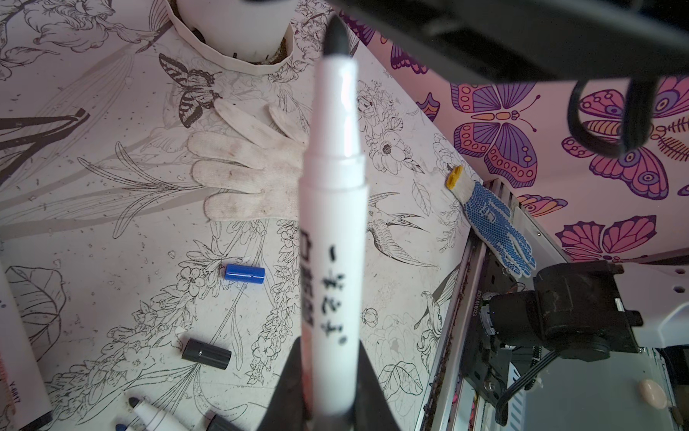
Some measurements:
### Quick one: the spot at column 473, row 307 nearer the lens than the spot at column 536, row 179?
yep

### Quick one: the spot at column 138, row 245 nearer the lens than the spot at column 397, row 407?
yep

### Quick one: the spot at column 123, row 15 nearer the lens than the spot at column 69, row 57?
nope

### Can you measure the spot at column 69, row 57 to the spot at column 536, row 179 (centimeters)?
Between the spot at column 69, row 57 and the spot at column 536, row 179, the distance is 72.2 cm.

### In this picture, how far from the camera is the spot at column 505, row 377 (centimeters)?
Measured from the camera, the spot at column 505, row 377 is 36.6 cm away.

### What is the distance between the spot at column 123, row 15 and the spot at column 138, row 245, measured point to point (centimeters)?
The real-world distance between the spot at column 123, row 15 and the spot at column 138, row 245 is approximately 24.5 cm.

